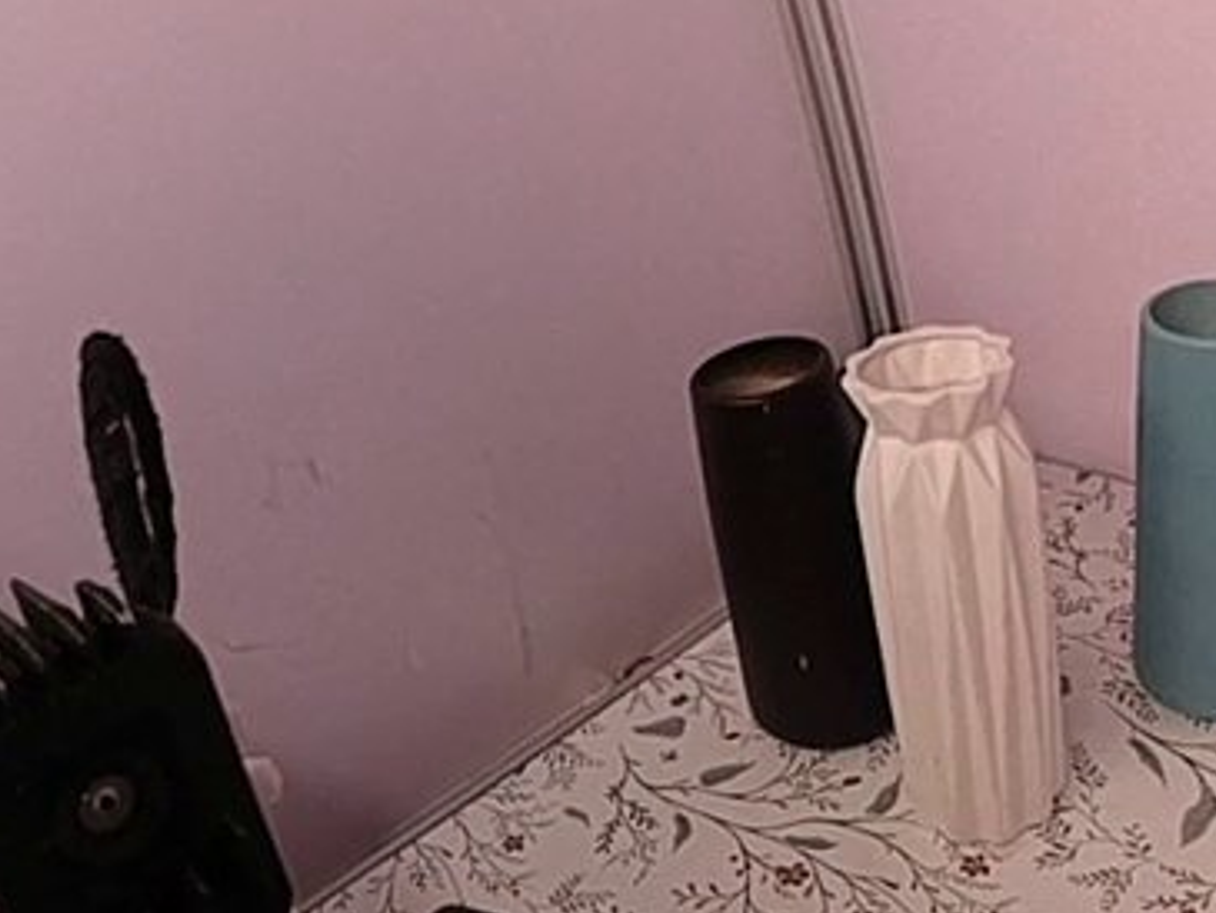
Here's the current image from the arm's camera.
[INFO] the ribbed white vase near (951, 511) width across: 2.9 inches.
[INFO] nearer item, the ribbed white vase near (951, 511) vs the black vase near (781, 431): The ribbed white vase.
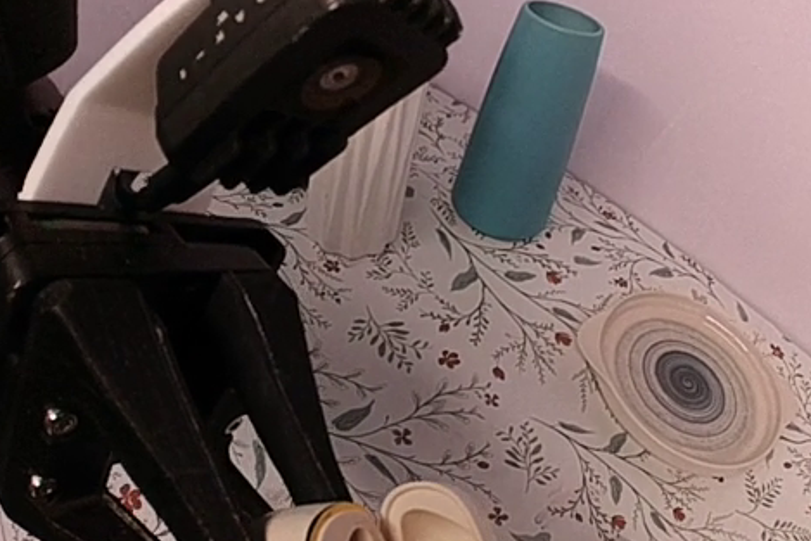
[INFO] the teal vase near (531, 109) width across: 3.3 inches.
